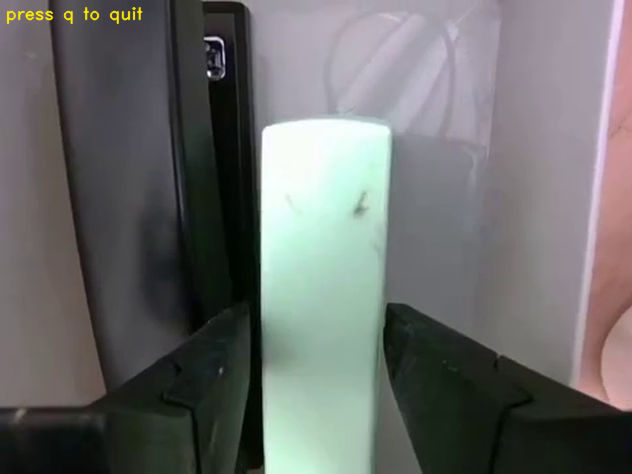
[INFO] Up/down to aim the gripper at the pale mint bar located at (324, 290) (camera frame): Up
